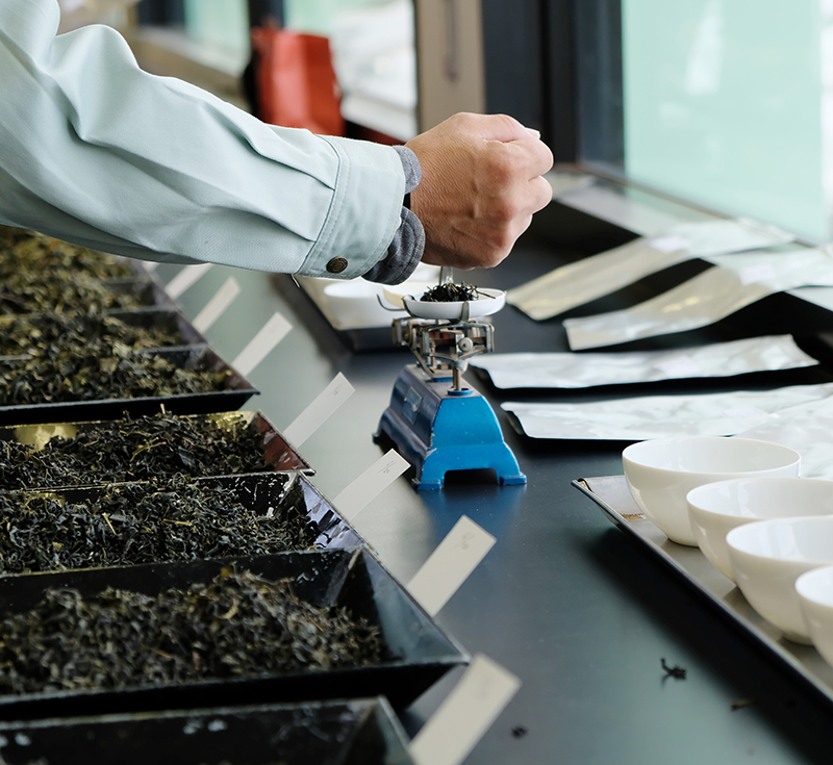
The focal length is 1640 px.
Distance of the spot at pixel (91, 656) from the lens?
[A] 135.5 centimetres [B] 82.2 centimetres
B
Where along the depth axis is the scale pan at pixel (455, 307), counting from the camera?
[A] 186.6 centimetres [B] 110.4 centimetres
B
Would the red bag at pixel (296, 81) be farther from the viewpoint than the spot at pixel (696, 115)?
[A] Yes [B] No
A
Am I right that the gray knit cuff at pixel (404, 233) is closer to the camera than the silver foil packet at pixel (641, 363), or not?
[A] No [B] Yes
B
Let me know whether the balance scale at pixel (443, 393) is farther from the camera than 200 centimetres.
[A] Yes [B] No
B
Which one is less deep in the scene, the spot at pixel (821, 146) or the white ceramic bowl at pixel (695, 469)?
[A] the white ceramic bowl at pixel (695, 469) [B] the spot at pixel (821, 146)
A
